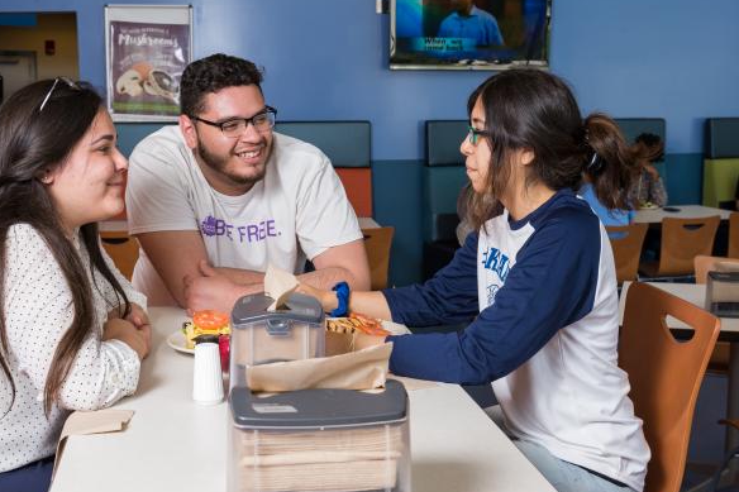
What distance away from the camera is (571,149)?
1.91 meters

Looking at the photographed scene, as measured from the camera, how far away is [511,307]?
1.72 m

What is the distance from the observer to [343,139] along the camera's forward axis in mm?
6505

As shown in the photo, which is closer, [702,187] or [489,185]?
[489,185]

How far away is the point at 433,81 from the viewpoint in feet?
22.2

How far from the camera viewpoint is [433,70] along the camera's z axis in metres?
6.71

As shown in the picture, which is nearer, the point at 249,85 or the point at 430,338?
the point at 430,338

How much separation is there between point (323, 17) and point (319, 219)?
13.1ft

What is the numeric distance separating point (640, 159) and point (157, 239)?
1405mm

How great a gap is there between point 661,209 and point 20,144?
18.0 feet

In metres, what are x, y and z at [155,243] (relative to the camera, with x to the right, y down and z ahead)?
(-0.63, -0.01, 2.71)

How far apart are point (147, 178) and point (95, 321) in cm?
100

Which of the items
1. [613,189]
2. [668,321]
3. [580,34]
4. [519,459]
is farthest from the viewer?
[580,34]

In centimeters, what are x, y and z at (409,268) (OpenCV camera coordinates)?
(30, 17, 695)

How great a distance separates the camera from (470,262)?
91.3 inches

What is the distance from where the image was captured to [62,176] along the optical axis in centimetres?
193

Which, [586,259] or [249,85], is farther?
[249,85]

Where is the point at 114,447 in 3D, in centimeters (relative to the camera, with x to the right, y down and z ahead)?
(-43, 34, 156)

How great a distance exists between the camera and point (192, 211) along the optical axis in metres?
2.75

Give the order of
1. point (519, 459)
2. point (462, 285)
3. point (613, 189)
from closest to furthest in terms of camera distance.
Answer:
1. point (519, 459)
2. point (613, 189)
3. point (462, 285)

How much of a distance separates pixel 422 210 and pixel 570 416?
5071 mm

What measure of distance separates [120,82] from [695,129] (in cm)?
444

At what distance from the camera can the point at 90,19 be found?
6.27 metres
